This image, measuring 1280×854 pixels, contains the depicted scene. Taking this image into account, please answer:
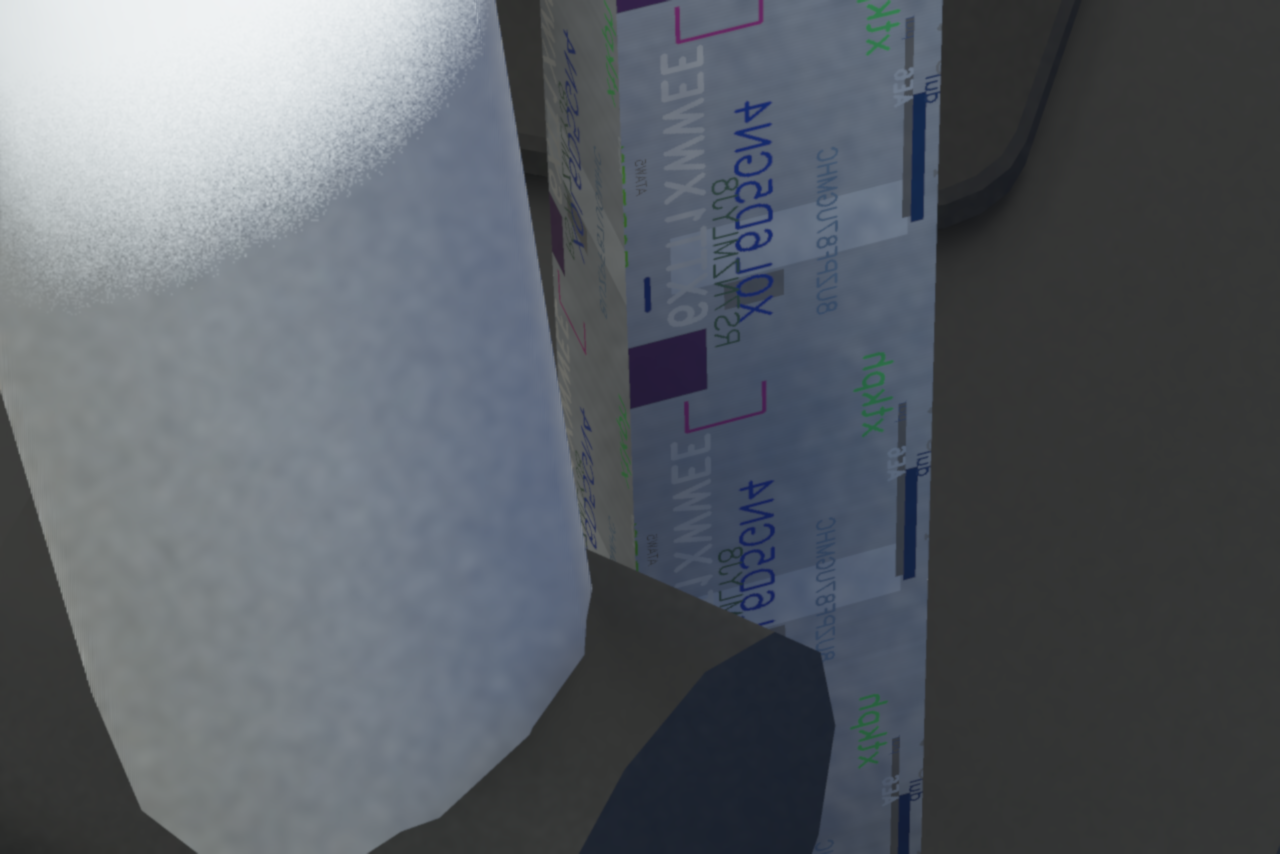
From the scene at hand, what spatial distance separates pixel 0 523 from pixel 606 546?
157 millimetres

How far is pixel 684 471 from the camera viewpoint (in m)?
0.754

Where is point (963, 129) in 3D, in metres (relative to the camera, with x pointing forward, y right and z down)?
(0.948, 0.060, -0.056)

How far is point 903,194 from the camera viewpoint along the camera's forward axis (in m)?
0.729

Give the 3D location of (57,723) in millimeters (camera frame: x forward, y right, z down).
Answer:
(680, -78, 40)

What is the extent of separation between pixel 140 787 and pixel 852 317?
13.8 cm

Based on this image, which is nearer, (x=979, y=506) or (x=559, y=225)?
(x=559, y=225)

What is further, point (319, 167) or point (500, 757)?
point (500, 757)

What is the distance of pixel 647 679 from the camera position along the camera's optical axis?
2.180ft

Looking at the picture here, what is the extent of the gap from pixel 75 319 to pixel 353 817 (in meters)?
0.101

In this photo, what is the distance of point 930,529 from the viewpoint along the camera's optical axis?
35.00 inches

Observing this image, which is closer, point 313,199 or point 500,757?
point 313,199

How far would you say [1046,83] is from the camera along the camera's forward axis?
3.149 feet

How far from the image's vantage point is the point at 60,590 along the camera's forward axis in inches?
26.92

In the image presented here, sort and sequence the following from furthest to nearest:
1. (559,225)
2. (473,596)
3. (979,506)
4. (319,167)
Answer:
(979,506), (559,225), (473,596), (319,167)

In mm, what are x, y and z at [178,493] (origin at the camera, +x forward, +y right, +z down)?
(602, -55, 8)

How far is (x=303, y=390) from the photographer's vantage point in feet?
1.925

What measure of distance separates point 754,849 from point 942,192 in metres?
0.255

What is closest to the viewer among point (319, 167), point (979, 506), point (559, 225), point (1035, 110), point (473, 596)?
point (319, 167)

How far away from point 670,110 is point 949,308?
23.3 cm

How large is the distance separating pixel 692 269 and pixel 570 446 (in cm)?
7.0

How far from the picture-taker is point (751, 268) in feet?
2.392

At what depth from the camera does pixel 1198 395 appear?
35.87 inches
